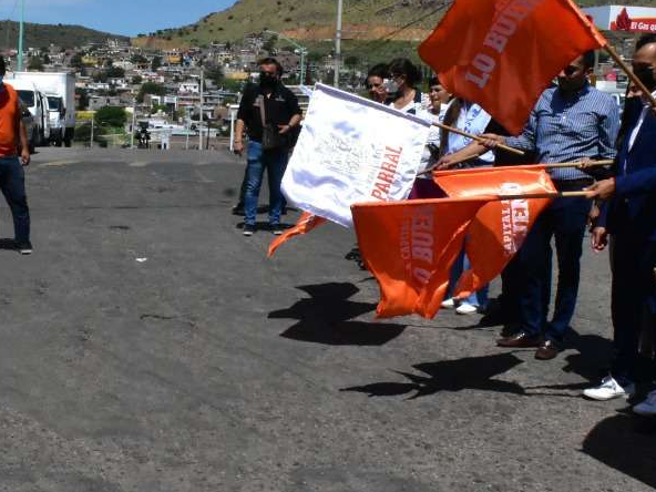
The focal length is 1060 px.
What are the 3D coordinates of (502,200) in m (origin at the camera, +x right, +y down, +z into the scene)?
(1.05, -0.28, 6.59)

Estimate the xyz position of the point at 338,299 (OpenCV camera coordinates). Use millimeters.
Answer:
(82, 452, 8942)

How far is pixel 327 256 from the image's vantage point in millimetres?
10854

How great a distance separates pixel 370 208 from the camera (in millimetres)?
6745

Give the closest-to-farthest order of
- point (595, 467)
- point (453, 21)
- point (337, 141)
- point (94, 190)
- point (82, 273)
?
point (595, 467), point (453, 21), point (337, 141), point (82, 273), point (94, 190)

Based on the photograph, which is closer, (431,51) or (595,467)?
(595,467)

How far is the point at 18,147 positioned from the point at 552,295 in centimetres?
535

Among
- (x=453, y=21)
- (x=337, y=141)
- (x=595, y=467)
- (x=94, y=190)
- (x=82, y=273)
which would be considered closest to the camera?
(x=595, y=467)

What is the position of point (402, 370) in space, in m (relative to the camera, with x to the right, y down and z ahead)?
(0.48, 0.82, 7.03)

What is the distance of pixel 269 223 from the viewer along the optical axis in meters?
12.6

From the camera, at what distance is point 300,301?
28.9ft

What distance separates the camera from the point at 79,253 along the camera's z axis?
1037cm

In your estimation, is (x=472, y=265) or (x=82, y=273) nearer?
(x=472, y=265)

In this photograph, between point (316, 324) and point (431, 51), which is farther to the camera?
point (316, 324)

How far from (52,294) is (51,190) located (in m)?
7.82

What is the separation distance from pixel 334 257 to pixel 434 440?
521 cm

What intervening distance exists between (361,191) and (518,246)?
1.29 meters

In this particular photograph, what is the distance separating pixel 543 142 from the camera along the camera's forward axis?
7394mm

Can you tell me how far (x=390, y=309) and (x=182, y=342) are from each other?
5.03 feet

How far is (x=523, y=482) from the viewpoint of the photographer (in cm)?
519

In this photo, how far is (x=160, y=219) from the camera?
1294 centimetres

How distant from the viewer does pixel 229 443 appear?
5464 mm

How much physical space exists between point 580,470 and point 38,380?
10.3 ft
